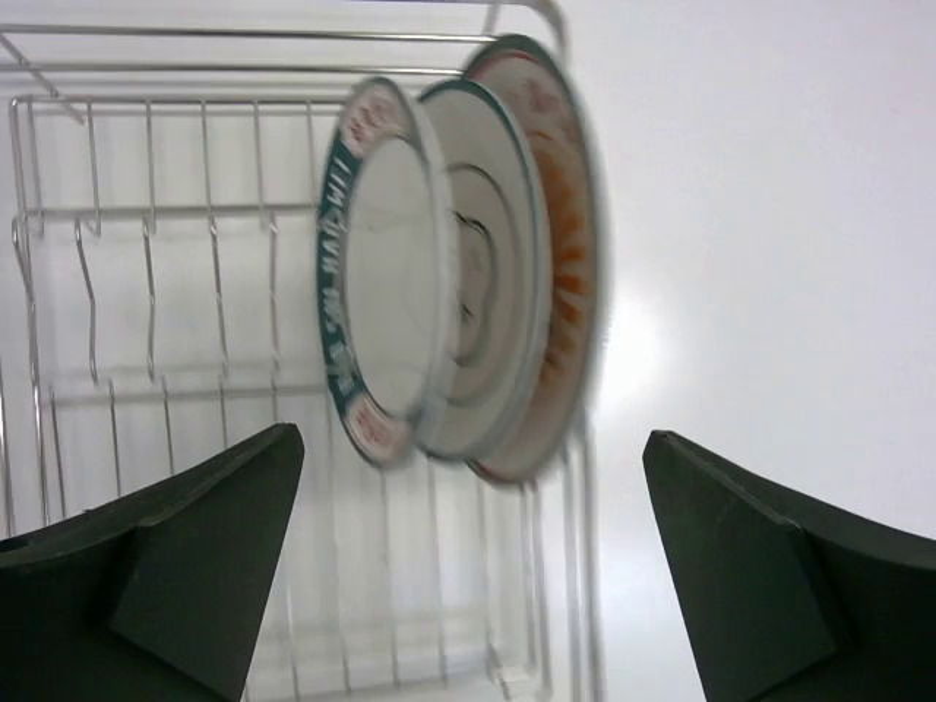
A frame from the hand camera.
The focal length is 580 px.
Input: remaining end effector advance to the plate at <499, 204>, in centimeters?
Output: Looks like 10.5 cm.
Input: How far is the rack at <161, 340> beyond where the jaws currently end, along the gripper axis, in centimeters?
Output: Approx. 16.4 cm.
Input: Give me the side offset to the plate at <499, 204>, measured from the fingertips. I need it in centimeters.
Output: 1.2 cm to the right.
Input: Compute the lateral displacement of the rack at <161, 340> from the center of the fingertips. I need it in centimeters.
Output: Best guess: 19.5 cm to the left.
